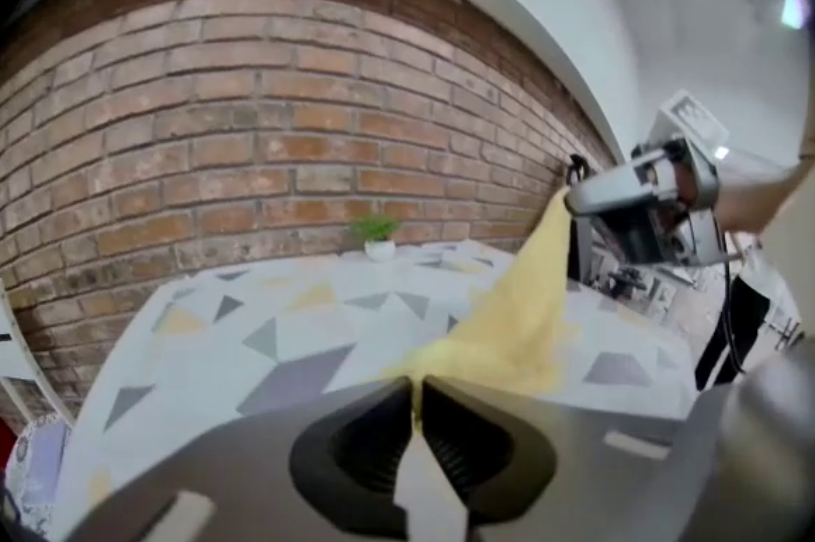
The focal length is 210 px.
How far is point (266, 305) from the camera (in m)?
0.26
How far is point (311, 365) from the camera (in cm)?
18.1
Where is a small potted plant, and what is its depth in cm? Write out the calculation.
Pixel: (377, 229)
Endpoints: (370, 258), (376, 214)
Apparent size = √((376 - 370)² + (258 - 214)²) = 44 px
Real size ≈ 8.6 cm
Distance = focal length × real size / apparent size = 210 × 8.6 / 44 = 41.0 cm
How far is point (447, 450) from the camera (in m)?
0.09
